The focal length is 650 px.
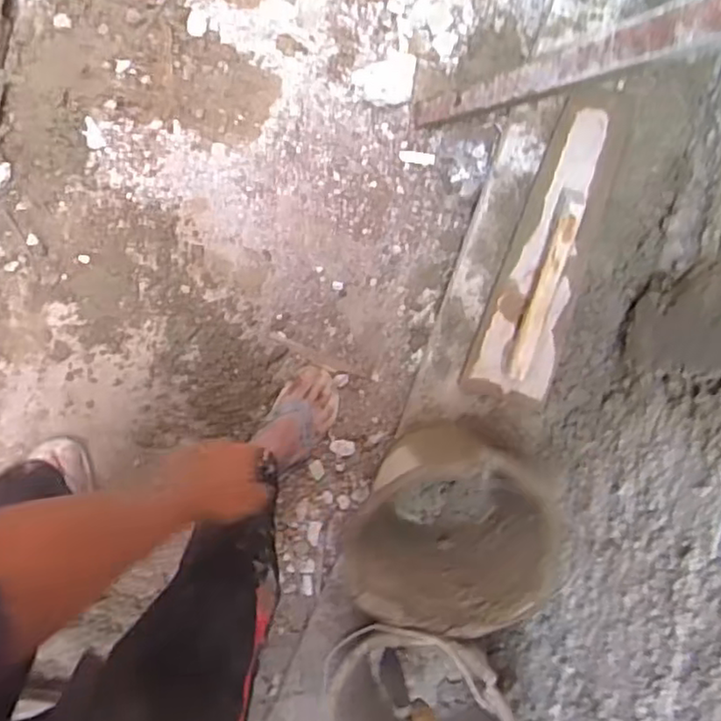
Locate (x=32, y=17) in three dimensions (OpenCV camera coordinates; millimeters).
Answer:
(-507, -536, 974)

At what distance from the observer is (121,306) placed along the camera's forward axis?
109.8 cm

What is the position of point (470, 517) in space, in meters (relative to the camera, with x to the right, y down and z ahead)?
(0.184, 0.246, 1.099)

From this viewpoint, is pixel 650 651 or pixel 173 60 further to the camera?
pixel 173 60

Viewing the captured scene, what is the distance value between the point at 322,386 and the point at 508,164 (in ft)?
1.591

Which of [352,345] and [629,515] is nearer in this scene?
[629,515]

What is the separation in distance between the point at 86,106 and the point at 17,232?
23.1cm

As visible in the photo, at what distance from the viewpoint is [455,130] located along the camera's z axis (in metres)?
1.028

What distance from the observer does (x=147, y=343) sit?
112.0cm

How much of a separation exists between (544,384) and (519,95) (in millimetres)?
490

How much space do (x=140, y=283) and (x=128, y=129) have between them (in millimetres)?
251

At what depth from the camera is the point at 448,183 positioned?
3.474ft

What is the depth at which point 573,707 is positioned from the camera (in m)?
0.927

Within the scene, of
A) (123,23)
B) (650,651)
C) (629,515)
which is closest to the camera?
(650,651)

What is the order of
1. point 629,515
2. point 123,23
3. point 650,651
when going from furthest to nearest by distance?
point 123,23 > point 629,515 > point 650,651

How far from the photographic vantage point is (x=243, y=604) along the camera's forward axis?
73.6 centimetres

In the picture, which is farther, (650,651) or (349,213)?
(349,213)

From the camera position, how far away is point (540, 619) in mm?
1071

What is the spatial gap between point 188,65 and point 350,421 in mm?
652

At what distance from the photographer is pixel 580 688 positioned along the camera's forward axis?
3.015 feet

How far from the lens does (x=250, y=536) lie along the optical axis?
2.860 feet

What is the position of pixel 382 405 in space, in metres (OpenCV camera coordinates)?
(0.041, 0.068, 1.141)

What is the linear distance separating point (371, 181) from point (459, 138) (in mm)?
163
